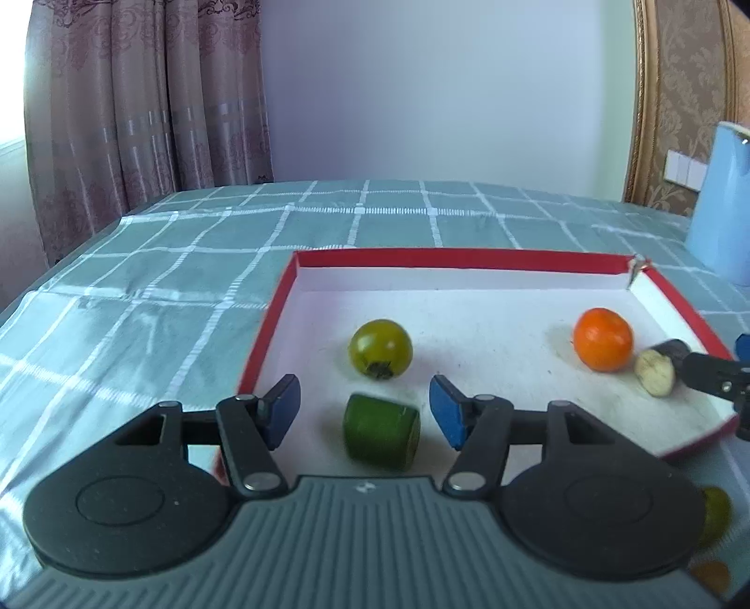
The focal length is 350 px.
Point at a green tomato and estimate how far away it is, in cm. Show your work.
Location: (381, 352)
Endpoints: (356, 332), (407, 367)
Size in the image = √((407 − 356)² + (367 − 332)²) = 62 px
Physical size ≈ 3.4 cm
Distance from the camera = focal length × physical size ÷ size in the image = 350 × 3.4 ÷ 62 = 19.2 cm
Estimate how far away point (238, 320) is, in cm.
24.7
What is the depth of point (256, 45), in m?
0.959
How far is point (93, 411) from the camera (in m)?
0.163
